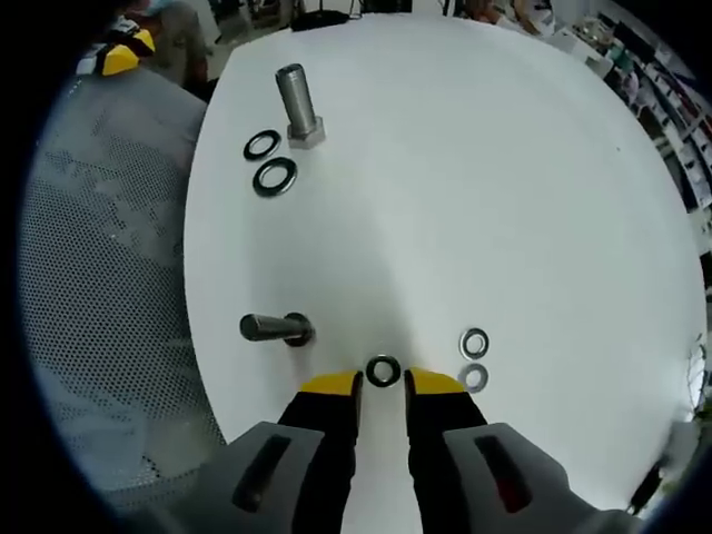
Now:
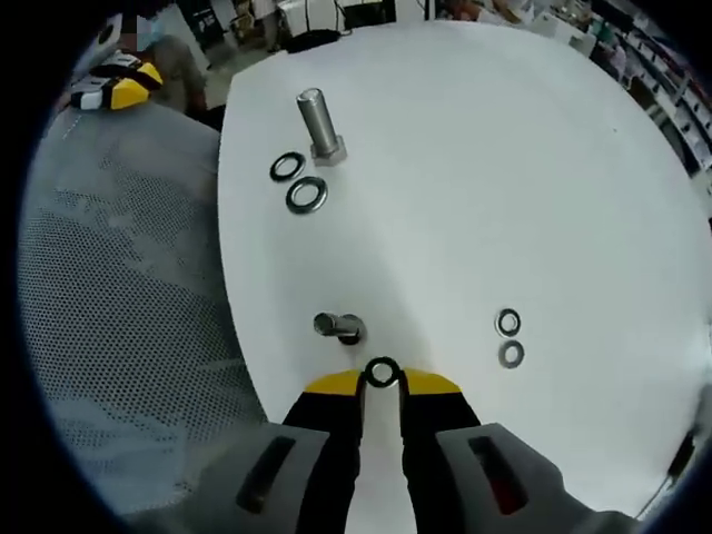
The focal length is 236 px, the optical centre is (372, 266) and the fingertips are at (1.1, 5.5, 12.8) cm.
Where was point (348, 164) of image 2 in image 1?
[325, 147]
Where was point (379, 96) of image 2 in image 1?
[373, 81]
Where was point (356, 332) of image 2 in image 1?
[302, 333]
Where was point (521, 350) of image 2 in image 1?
[485, 374]
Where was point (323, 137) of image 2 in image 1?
[299, 116]
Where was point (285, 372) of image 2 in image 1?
[230, 362]
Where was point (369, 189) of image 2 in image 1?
[342, 177]
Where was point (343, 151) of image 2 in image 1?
[321, 133]
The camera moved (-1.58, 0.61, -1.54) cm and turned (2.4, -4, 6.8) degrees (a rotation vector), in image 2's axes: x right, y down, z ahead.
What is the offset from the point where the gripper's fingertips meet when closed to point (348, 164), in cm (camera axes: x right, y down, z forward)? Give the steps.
Match in image 1: (325, 147)
Lens distortion: too large to triangulate
Depth ≈ 18.9 cm
Right of the camera ≈ -2.0 cm
Down from the camera ≈ -8.8 cm
From the fingertips = (right, down, depth) − fingertips = (-2.0, -8.8, 18.9) − (1.1, 5.5, 12.8) = (-3.1, -14.3, 6.1) cm
Would closing now pinch that exact spot? no
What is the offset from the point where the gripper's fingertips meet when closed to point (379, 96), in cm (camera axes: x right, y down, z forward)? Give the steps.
Match in image 1: (373, 81)
Lens distortion: too large to triangulate
Depth ≈ 21.8 cm
Right of the camera ≈ 0.9 cm
Down from the camera ≈ -19.4 cm
From the fingertips = (right, down, depth) − fingertips = (0.9, -19.4, 21.8) − (1.1, 5.5, 12.8) = (-0.2, -24.9, 9.0) cm
Would closing now pinch that exact spot? no
